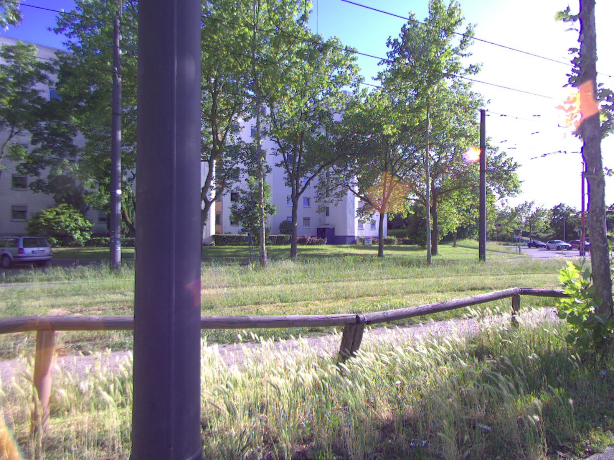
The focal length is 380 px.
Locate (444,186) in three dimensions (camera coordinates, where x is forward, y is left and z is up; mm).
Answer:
(34683, -12797, 3818)

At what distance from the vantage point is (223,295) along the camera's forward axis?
8.12m

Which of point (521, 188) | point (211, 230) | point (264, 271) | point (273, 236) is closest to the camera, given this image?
point (264, 271)

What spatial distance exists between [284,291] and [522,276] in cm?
860

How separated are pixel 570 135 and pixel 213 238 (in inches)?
1538

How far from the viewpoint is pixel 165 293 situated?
26.4 feet

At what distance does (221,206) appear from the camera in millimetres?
46285

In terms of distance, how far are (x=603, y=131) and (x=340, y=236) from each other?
47.2m

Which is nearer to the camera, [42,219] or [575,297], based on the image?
[575,297]

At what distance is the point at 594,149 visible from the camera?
420 centimetres

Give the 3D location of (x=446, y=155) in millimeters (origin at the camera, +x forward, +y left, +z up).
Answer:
(29000, -10817, 5554)

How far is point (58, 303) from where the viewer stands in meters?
7.50

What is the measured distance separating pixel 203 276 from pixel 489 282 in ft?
27.6

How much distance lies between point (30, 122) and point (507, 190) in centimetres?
3649

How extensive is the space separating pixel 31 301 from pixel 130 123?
25.0ft

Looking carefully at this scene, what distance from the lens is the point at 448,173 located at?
32.7 m

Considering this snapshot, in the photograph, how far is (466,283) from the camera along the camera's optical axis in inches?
420

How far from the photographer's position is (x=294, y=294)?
851 cm

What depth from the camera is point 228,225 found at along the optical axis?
1840 inches

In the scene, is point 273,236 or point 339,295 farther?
point 273,236

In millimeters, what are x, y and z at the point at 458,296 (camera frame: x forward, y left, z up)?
(7591, -3076, -1307)

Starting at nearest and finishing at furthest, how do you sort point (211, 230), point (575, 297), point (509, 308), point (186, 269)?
point (575, 297) < point (509, 308) < point (186, 269) < point (211, 230)

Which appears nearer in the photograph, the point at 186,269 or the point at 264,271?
the point at 264,271
